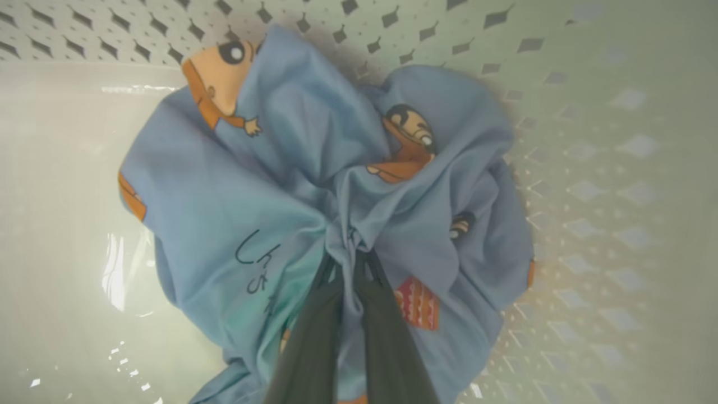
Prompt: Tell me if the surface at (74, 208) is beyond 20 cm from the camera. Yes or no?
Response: No.

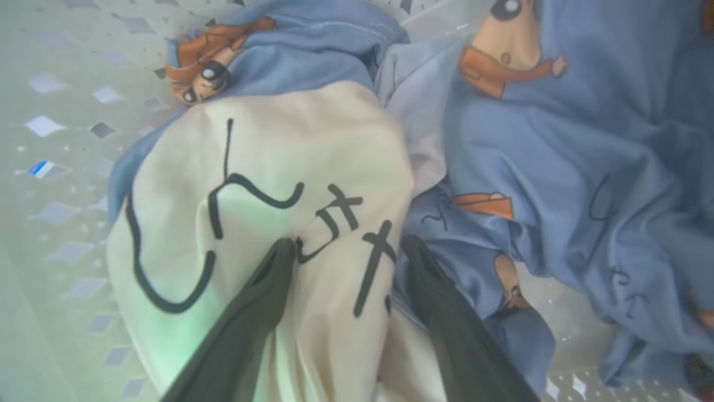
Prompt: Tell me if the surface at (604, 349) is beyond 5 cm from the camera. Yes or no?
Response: Yes.

